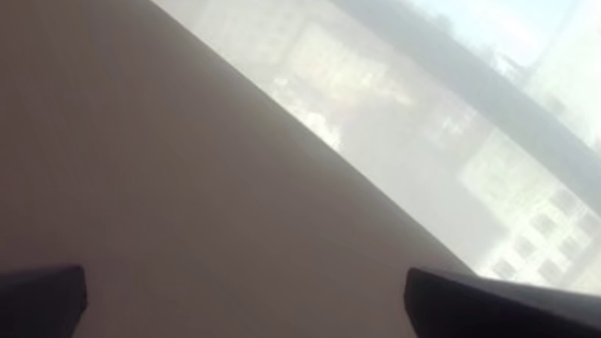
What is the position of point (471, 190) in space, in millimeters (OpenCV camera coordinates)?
(225, 29, 659)

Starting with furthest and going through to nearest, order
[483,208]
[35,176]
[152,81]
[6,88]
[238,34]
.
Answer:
1. [238,34]
2. [483,208]
3. [152,81]
4. [6,88]
5. [35,176]

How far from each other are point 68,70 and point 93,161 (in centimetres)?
12.5

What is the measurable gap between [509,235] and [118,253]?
530 millimetres

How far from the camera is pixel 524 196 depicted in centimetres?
63.1

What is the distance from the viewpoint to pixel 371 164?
716mm

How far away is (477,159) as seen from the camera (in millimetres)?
653

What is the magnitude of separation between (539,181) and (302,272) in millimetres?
404

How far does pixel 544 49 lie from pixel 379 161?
0.888 feet

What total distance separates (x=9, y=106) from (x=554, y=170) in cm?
60.3

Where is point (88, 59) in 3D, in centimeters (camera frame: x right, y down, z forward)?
(-19.2, -9.9, 44.0)

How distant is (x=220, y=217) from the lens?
1.177ft

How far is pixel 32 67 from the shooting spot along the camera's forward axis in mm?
369

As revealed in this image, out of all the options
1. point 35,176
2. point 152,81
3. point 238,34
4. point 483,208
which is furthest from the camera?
point 238,34

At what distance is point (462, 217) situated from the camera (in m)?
0.668

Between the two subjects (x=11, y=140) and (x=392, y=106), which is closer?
(x=11, y=140)

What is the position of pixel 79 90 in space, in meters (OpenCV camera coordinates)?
(-0.175, -0.062, 0.384)

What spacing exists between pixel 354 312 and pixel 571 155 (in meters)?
0.407

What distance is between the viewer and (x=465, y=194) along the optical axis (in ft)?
2.180

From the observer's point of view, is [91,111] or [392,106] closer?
[91,111]

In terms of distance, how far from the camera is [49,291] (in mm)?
85

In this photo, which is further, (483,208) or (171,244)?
(483,208)

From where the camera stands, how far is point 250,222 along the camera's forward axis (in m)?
0.377
